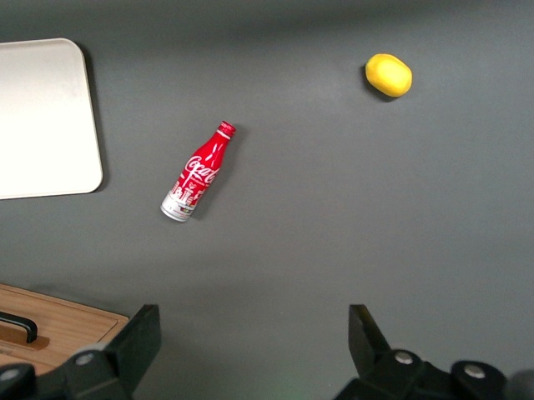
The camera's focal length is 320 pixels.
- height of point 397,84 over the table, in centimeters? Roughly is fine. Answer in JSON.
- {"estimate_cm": 4}
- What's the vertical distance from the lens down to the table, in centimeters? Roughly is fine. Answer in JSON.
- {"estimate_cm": 59}
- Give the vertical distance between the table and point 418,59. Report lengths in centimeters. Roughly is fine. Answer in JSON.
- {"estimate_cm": 0}
